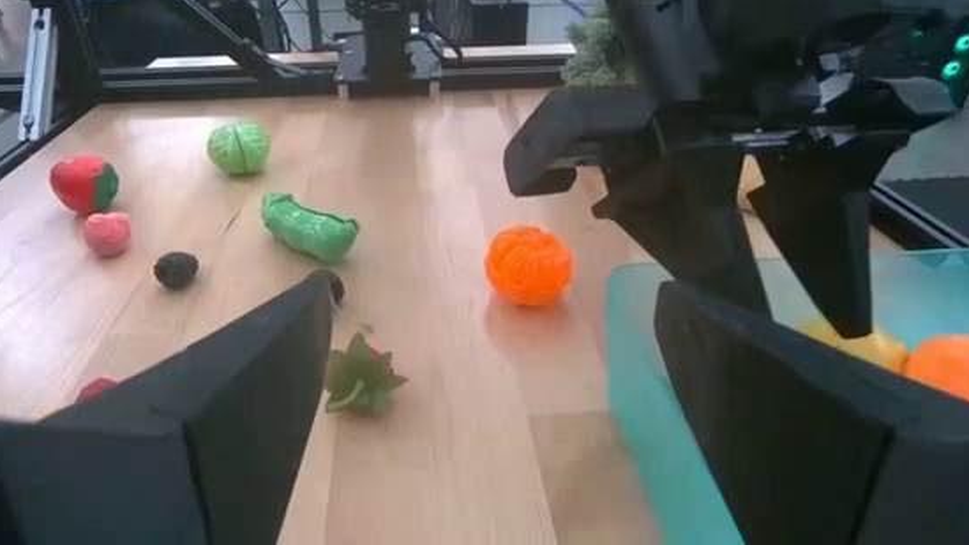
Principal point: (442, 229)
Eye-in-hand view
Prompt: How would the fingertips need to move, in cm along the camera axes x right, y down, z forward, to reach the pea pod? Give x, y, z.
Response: (-9.1, -1.1, 27.1)

